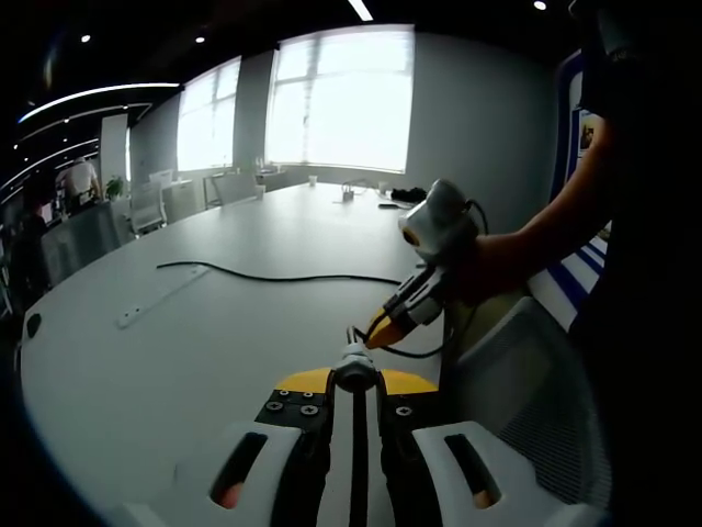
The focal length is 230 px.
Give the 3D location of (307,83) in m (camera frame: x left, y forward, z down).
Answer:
(0.591, 2.204, -2.275)

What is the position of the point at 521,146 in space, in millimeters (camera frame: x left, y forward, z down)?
(-1639, 1623, -1177)

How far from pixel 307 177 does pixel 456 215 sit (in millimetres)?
2741

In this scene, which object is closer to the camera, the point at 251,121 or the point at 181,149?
the point at 251,121

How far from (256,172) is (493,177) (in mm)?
2801

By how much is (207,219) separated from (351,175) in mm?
1841

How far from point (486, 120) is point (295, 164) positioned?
2262 millimetres

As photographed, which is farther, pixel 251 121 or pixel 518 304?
pixel 251 121

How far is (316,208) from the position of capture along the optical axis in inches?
46.41

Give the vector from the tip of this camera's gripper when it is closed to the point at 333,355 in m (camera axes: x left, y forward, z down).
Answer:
(0.036, 0.228, 0.080)

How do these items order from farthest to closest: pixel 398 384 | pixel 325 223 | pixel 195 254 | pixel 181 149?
pixel 181 149, pixel 325 223, pixel 195 254, pixel 398 384

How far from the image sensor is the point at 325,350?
0.35 metres

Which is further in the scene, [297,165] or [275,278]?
[297,165]

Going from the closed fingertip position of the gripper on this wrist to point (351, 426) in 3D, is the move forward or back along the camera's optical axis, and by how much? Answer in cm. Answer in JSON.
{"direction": "forward", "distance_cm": 12.0}

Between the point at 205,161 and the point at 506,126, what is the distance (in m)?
4.46

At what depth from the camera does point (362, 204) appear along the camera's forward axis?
132.4cm

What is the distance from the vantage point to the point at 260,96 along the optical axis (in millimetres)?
2429

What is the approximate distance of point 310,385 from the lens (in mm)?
92

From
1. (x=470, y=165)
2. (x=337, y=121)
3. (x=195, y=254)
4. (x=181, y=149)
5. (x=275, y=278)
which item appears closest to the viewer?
(x=275, y=278)

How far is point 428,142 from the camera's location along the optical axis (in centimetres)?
200.8

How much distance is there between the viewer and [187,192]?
280.7 cm

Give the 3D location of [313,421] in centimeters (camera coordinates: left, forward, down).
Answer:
(1.5, 6.7, 5.4)

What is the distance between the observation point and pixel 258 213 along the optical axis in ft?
3.41

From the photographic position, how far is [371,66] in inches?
74.05

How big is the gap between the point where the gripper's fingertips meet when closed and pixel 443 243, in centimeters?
16.1

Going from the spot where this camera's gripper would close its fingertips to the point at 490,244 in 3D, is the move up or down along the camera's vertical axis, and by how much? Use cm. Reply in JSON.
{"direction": "up", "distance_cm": 8.3}

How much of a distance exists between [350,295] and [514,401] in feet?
1.23
